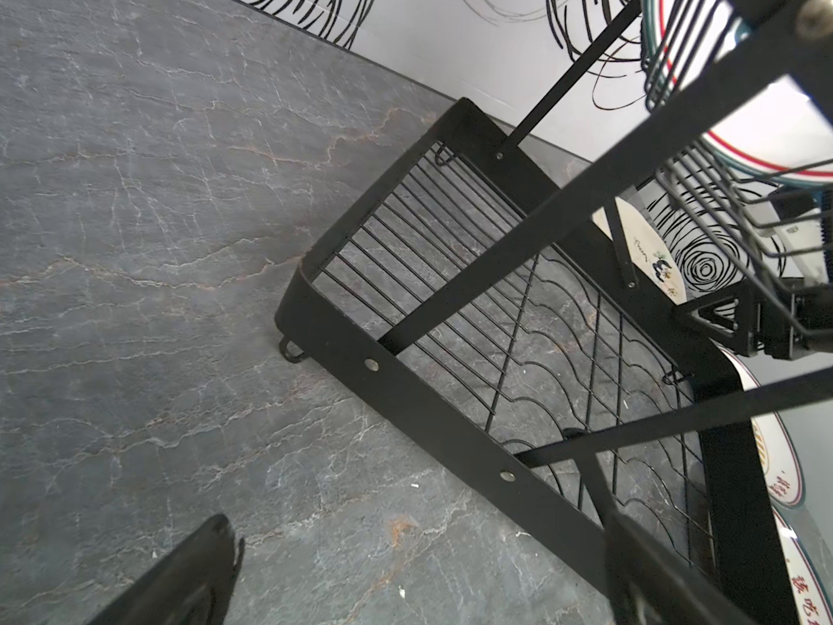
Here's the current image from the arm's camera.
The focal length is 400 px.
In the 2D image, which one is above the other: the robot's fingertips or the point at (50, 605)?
the robot's fingertips
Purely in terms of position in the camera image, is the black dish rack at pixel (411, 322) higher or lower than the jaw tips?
higher
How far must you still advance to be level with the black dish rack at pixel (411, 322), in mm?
98 millimeters
